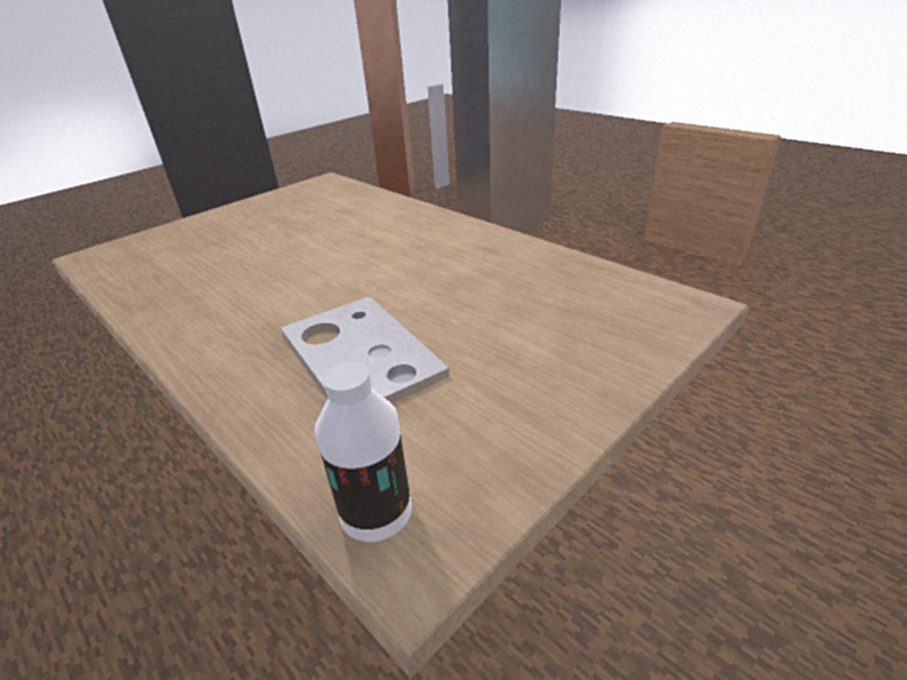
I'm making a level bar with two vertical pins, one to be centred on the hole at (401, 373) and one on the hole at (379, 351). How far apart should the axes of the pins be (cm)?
5 cm

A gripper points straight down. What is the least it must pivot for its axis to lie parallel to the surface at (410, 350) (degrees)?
90°

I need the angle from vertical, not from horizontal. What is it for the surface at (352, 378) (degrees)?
89°

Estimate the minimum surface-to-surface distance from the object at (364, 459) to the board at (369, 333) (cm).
8 cm

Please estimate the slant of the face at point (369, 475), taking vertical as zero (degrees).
0°

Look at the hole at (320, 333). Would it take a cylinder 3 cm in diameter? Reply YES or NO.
YES

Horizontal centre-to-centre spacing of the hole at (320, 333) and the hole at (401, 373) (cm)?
13 cm

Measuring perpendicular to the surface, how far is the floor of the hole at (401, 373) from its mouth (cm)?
1 cm

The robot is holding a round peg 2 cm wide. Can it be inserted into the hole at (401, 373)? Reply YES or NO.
YES

